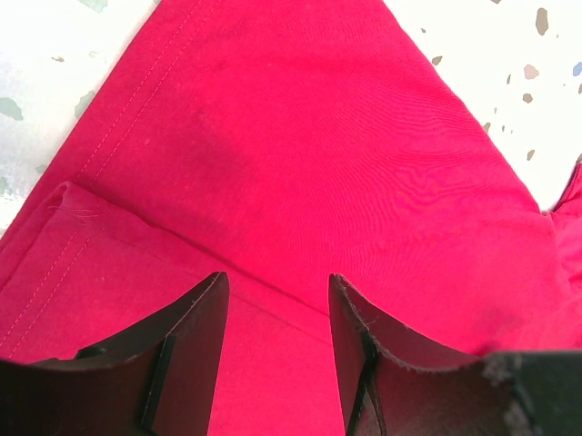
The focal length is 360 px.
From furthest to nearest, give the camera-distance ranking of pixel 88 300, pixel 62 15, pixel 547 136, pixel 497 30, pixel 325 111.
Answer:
pixel 547 136 → pixel 497 30 → pixel 325 111 → pixel 88 300 → pixel 62 15

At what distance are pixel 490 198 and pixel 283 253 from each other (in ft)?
0.647

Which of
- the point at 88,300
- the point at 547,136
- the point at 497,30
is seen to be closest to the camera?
the point at 88,300

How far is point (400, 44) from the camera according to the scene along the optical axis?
23.1 centimetres

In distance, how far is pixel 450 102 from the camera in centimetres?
26.1

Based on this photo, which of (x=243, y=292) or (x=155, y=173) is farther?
(x=243, y=292)

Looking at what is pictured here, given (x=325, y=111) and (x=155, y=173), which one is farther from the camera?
(x=325, y=111)

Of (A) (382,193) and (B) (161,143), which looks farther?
(A) (382,193)

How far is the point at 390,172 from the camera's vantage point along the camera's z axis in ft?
0.838

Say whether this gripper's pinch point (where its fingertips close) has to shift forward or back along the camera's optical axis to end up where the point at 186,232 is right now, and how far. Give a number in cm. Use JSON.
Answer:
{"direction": "forward", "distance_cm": 5.7}

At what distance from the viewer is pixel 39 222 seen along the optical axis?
169 millimetres

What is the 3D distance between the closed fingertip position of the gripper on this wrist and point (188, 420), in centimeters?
6.7

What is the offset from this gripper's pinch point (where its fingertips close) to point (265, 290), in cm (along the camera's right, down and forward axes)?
(-1.2, 2.1, 8.5)

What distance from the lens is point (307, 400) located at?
0.281 m

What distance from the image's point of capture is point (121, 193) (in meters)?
0.185

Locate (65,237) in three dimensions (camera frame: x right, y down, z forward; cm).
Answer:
(-11.5, 0.8, 17.4)

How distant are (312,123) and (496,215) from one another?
0.205 m

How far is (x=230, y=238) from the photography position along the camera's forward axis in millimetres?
217

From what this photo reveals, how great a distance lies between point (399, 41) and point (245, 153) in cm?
12.7

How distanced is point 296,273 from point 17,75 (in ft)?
0.598

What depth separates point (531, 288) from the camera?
0.378 meters

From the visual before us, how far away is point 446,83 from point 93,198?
24.5 centimetres

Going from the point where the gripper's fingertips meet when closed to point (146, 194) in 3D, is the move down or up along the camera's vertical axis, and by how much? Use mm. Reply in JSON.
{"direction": "up", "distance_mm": 38}

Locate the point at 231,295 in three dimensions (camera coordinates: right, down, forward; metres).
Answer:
(-0.041, 0.047, 0.223)

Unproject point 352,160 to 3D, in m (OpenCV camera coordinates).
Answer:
(0.037, -0.041, 0.239)

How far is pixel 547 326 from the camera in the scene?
0.415 m

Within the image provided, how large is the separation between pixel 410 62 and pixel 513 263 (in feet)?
0.766
